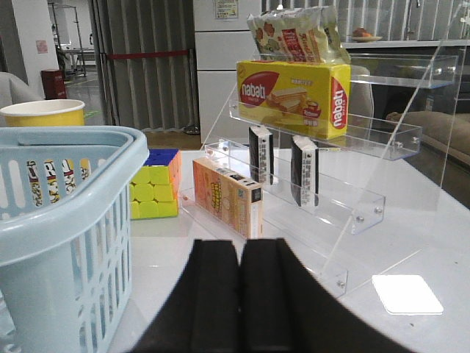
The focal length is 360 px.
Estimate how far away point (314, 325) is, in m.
0.070
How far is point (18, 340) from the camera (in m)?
0.227
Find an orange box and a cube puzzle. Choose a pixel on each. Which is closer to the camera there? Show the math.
Orange box: at (296, 97), depth ~ 48.5 cm
Cube puzzle: at (154, 187), depth ~ 56.0 cm
Depths: 48.5 < 56.0
Answer: orange box
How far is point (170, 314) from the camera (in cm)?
7.7
